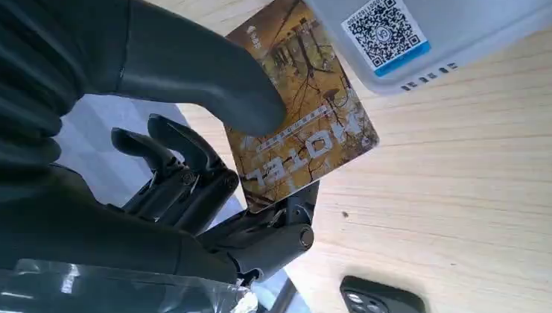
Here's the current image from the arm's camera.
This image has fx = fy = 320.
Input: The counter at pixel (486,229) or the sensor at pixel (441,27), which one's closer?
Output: sensor
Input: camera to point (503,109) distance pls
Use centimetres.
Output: 13.2
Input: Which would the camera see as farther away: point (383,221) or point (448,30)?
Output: point (383,221)
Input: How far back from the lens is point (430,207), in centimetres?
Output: 19.2
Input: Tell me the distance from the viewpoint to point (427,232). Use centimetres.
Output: 20.9
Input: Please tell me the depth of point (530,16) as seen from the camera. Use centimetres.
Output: 10.7
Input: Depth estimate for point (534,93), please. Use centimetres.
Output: 12.2
